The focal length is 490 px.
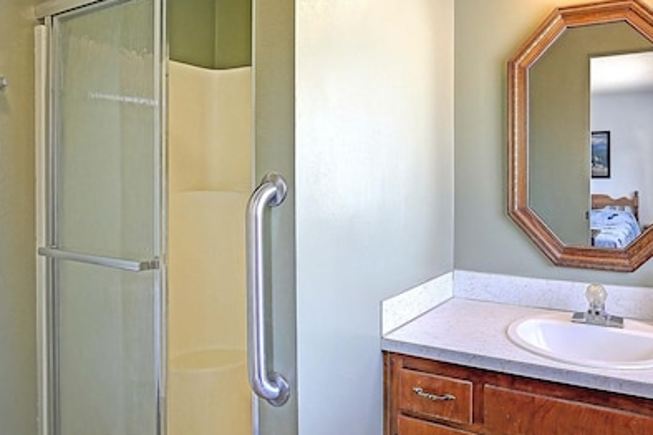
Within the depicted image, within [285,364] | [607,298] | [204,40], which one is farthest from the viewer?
[204,40]

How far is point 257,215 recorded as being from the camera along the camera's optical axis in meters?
1.17

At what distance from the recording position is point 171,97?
2.19m

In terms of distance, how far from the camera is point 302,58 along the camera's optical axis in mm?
1205

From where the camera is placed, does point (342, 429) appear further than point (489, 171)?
No

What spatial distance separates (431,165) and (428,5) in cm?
60

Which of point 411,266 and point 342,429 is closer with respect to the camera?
point 342,429

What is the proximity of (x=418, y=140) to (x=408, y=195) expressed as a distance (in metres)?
0.21

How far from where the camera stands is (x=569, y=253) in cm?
171

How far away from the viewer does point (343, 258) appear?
1369 mm

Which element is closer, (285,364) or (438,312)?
(285,364)

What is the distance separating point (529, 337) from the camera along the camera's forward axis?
154 centimetres

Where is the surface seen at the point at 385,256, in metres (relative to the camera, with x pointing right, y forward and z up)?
(0.20, 1.56, -0.12)

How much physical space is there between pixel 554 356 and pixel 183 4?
6.45 feet

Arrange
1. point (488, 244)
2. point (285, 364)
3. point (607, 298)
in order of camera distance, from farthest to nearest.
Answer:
1. point (488, 244)
2. point (607, 298)
3. point (285, 364)

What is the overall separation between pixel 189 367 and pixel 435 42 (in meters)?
1.78

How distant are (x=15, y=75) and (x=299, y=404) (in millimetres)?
1479

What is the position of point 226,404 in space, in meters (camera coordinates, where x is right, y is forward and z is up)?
(-0.43, 2.33, -0.83)

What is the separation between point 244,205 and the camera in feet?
7.73

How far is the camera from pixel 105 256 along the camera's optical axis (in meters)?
1.93

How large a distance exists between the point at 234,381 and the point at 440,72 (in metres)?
1.63

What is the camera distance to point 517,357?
4.27 feet

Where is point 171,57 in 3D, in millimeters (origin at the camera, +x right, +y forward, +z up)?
(-631, 2117, 673)
